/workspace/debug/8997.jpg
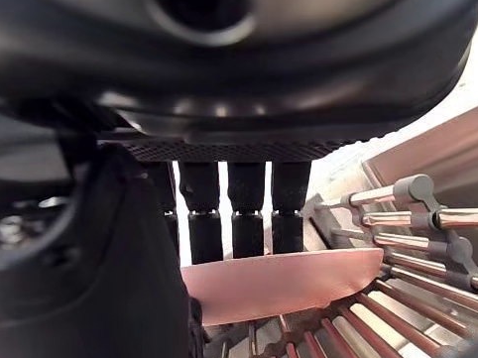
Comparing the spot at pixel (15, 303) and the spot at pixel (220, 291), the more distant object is the spot at pixel (220, 291).
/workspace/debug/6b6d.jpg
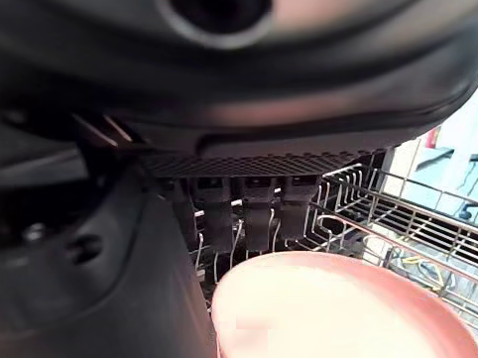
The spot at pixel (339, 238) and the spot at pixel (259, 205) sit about 36.4 cm from each other.
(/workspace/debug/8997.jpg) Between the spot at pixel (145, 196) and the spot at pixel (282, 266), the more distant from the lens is the spot at pixel (282, 266).
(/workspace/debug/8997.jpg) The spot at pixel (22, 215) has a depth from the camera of 5.4 cm.
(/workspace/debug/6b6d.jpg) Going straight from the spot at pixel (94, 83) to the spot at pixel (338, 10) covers 3.9 cm.
